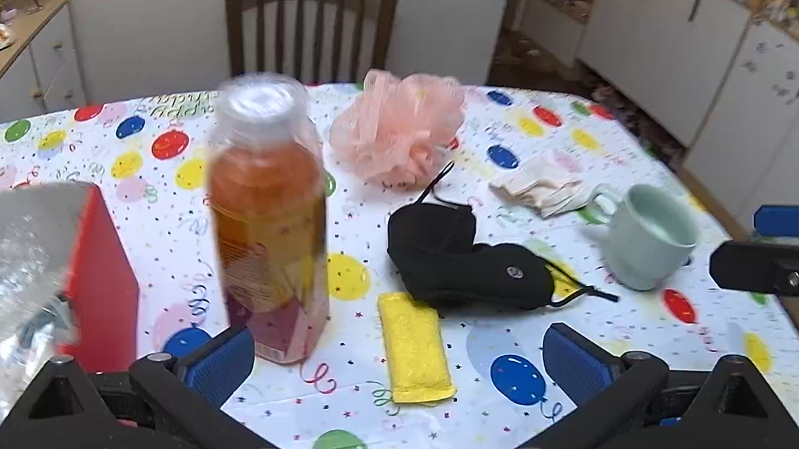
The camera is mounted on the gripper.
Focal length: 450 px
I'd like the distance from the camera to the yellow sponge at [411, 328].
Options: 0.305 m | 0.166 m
0.305 m
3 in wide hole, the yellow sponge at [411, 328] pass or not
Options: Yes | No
Yes
